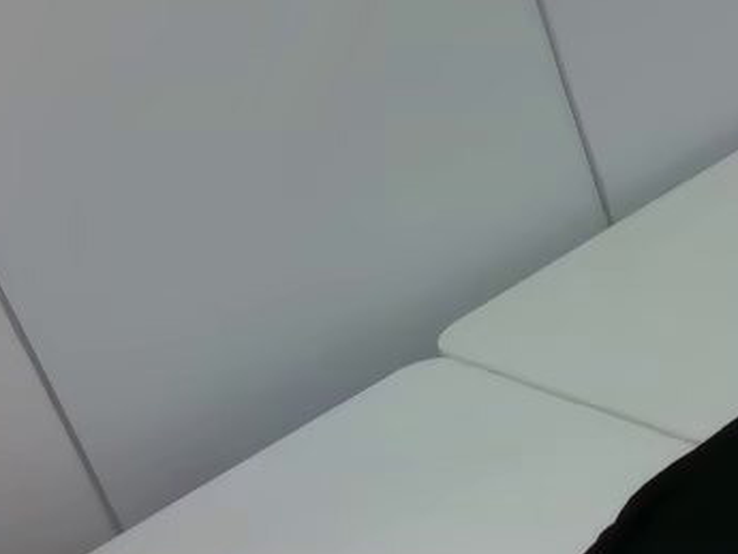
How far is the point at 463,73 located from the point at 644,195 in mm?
179

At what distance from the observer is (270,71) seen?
2.628 ft

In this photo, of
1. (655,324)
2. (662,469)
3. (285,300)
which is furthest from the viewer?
(285,300)

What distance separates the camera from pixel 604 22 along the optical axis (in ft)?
2.95

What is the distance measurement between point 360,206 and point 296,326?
0.09 meters

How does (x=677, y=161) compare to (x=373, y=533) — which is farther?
(x=677, y=161)

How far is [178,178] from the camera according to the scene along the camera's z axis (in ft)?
2.59

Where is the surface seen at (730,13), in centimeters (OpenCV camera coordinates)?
(26.4, -19.3, 94.1)

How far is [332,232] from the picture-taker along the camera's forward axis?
842 millimetres

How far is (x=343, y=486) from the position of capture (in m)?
0.69

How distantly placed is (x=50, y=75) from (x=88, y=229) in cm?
9.3

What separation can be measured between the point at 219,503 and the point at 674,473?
0.881 feet

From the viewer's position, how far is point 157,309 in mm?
802

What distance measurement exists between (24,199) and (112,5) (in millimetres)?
124

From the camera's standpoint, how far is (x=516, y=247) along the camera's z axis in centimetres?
90.5

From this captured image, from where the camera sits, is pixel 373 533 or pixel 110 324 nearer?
pixel 373 533

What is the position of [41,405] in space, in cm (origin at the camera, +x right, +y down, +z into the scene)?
(-19.5, 7.7, 78.4)

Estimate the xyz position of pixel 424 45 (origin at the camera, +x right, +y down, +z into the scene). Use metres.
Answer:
(0.036, -0.151, 0.843)

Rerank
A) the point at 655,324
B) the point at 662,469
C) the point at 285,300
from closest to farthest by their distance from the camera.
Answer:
the point at 662,469
the point at 655,324
the point at 285,300

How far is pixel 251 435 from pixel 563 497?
11.64 inches

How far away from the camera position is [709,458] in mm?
575

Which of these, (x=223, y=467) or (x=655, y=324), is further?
(x=223, y=467)

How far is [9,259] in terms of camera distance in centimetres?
75.8
